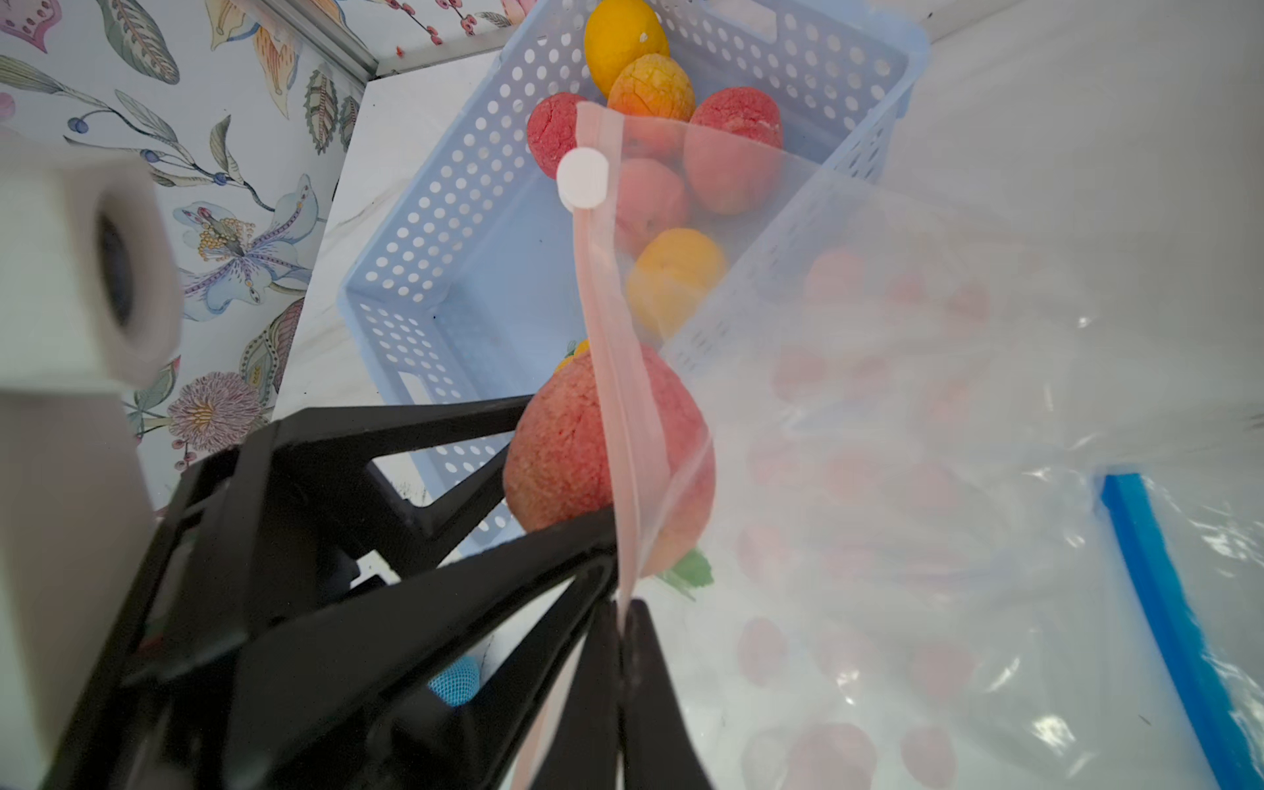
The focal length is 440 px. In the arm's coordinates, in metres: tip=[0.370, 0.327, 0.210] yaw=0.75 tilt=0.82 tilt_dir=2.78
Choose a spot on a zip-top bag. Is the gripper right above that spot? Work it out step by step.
Zip-top bag: pixel (890, 357)
Where the gripper would land: (758, 550)
Gap right in the image: about 0.079 m
Gap up in the image: about 0.099 m
Image right, in the arm's axes = (cos(yaw), sin(yaw)) = (cos(0.75), sin(0.75)) = (0.732, 0.682)
Image up, in the arm's axes = (-sin(yaw), cos(yaw)) = (-0.682, 0.732)
Move = gap right * image right + gap up * image up = 0.079 * (0.732, 0.682) + 0.099 * (-0.682, 0.732) = (-0.010, 0.126) m
Goal = tip + move = (0.370, 0.327) + (-0.010, 0.126) = (0.360, 0.453) m
Length of the move = sqrt((-0.010)^2 + 0.126^2) = 0.126 m
Lined up (within 0.02 m)? 0.126 >= 0.02, so no
